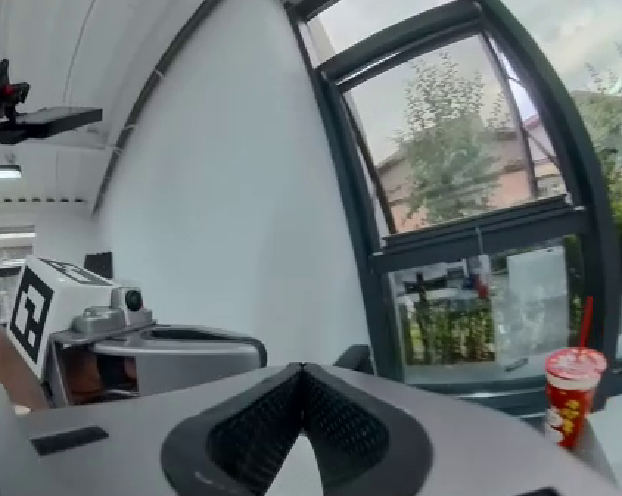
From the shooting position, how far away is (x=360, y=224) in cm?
76.4

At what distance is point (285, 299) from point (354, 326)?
0.241 m

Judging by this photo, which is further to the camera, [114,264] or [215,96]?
[114,264]

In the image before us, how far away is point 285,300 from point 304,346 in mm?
160

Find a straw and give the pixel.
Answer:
(587,324)

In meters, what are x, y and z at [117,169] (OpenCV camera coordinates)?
(-2.063, -0.861, 1.854)

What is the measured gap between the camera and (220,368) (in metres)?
0.112

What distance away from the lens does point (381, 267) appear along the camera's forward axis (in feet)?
2.479

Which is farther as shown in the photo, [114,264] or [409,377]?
[114,264]

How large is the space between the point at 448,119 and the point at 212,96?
1.027 m

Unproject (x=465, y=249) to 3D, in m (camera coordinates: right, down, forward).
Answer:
(0.466, 0.001, 0.602)

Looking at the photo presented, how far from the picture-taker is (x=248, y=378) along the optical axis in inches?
3.58

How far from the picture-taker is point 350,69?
792mm

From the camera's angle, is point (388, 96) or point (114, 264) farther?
point (114, 264)

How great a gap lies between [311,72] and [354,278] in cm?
85.4

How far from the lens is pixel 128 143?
1.628 metres

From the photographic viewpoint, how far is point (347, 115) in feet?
2.659

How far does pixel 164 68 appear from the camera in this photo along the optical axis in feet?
3.954
